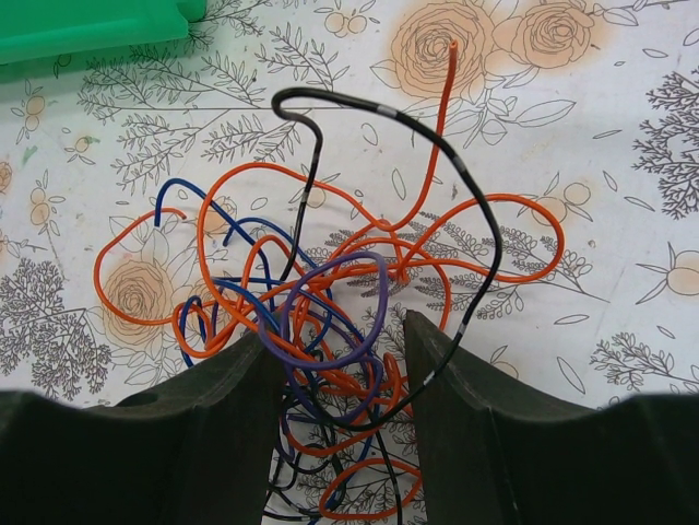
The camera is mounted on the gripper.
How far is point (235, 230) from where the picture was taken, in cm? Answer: 18 cm
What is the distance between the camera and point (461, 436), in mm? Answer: 75 mm
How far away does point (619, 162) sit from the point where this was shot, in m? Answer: 0.15 m
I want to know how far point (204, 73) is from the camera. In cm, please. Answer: 20 cm
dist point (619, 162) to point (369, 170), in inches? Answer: 4 in
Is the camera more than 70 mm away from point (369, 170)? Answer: yes
